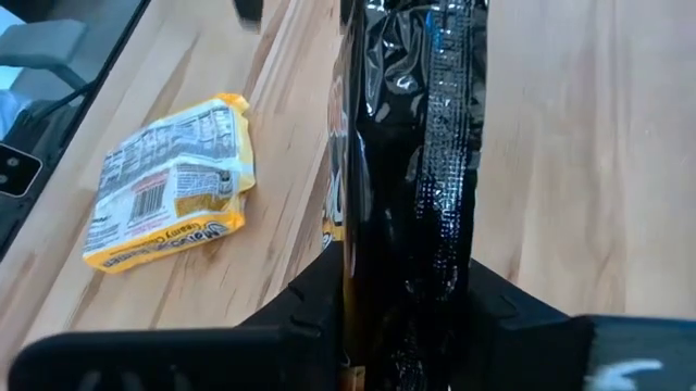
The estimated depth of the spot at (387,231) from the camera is 6.9 centimetres.
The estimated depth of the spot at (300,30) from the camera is 30.9 centimetres.
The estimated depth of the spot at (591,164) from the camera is 18.2 centimetres.
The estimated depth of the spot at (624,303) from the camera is 15.5 centimetres.
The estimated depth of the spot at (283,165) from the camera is 25.7 centimetres.
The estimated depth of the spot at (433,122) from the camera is 6.6 centimetres.
